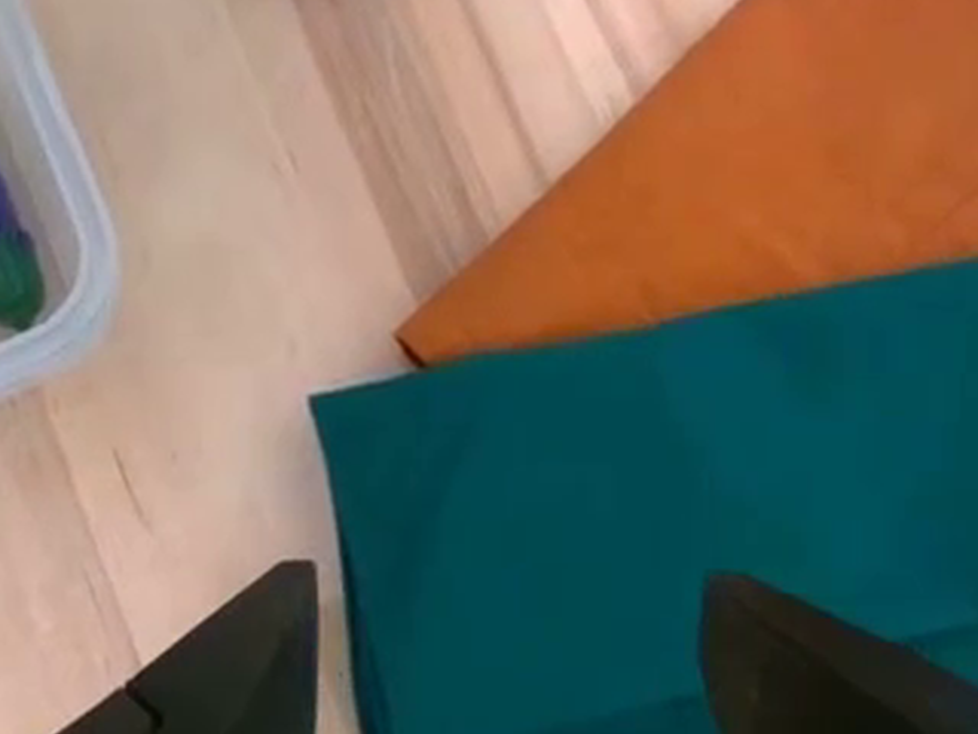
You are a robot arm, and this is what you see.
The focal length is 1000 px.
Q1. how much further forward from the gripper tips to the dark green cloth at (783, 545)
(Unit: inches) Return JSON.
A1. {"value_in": 5.8}

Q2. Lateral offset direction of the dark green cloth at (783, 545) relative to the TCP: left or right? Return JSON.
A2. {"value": "right"}

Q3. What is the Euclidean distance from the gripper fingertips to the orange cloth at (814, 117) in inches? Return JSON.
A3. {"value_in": 9.8}

